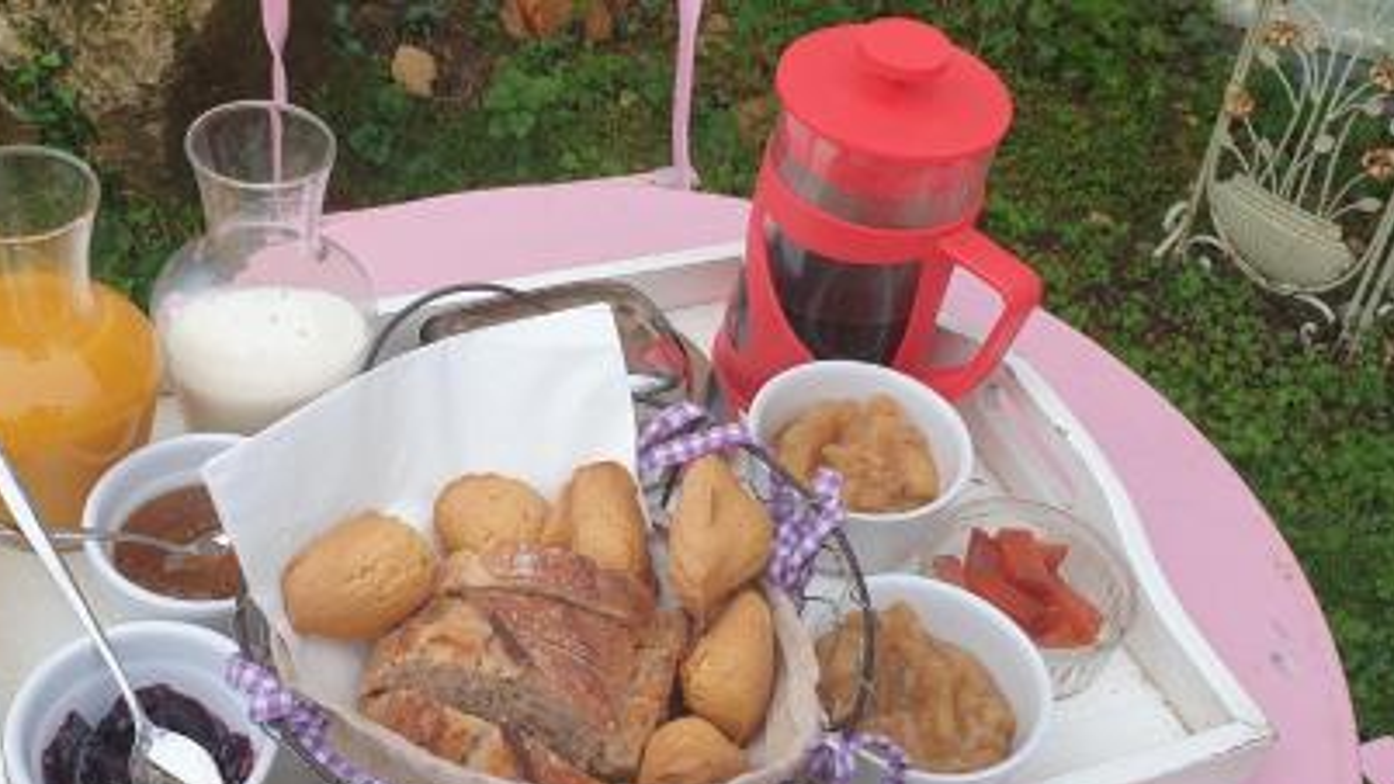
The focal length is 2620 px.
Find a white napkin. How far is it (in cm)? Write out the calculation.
Pixel: (421, 452)
Edge pixels: (241, 556), (618, 338)
Size in pixels = sqrt((618 - 241)^2 + (556 - 338)^2) = 435 px
True size: about 17.7 cm
Depth = focal length * true size / size in pixels = 2620 * 17.7 / 435 = 106.6 cm
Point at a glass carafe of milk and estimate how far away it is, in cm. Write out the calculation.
Pixel: (261, 275)
Edge pixels: (254, 431), (265, 102)
Size in pixels = sqrt((265 - 254)^2 + (431 - 102)^2) = 329 px
True size: about 14.5 cm
Depth = focal length * true size / size in pixels = 2620 * 14.5 / 329 = 115.5 cm
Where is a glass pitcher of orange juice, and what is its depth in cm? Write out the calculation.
Pixel: (32, 334)
Edge pixels: (8, 147), (60, 525)
Size in pixels = sqrt((60 - 8)^2 + (525 - 147)^2) = 382 px
True size: about 16.0 cm
Depth = focal length * true size / size in pixels = 2620 * 16.0 / 382 = 109.7 cm
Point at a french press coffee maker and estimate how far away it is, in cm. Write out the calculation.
Pixel: (872, 213)
Edge pixels: (840, 355), (913, 22)
Size in pixels = sqrt((913 - 840)^2 + (355 - 22)^2) = 341 px
True size: about 15.3 cm
Depth = focal length * true size / size in pixels = 2620 * 15.3 / 341 = 117.6 cm
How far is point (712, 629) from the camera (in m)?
1.010
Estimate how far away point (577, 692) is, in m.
0.969
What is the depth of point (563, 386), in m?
1.071
